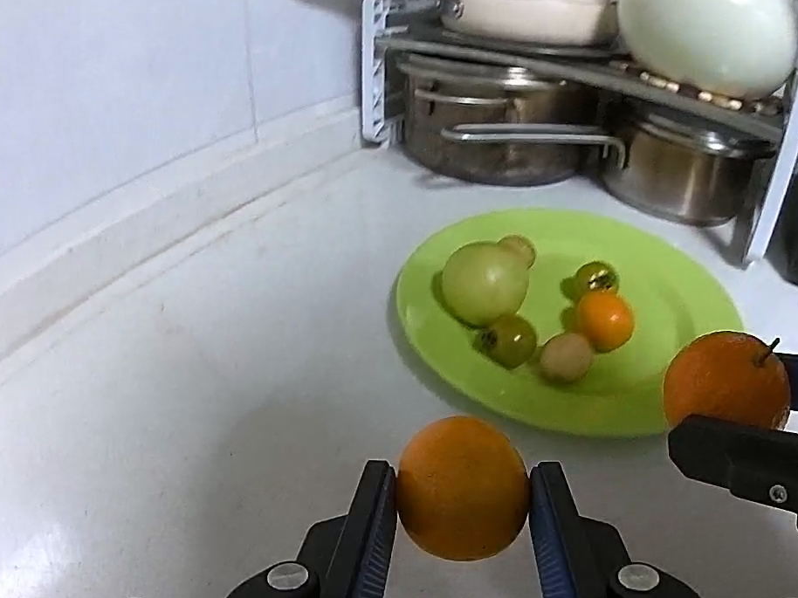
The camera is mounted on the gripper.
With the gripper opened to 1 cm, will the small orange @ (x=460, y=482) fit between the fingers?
no
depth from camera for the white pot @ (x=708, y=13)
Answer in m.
0.300 m
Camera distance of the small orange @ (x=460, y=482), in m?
0.112 m
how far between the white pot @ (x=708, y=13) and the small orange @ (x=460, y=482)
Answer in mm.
365 mm
